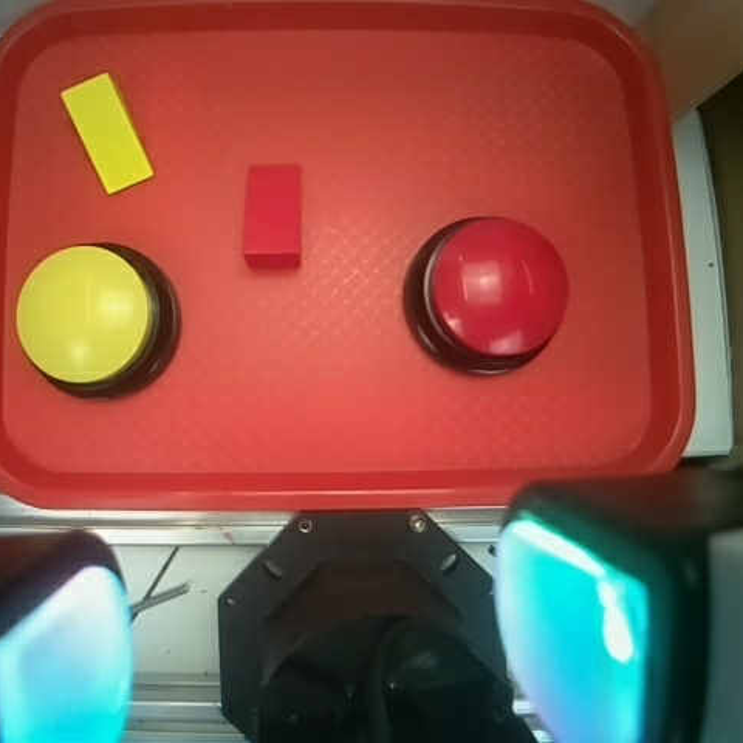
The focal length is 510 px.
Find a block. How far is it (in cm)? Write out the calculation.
Pixel: (273, 217)
Edge pixels: (243, 216), (301, 216)
Size in pixels = 301 - 243 = 58 px
Actual size ≈ 3.0 cm
Depth = focal length × actual size / size in pixels = 510 × 3.0 / 58 = 26.4 cm
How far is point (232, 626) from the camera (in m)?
0.261
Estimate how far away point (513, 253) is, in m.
0.255
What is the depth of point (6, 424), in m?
0.281
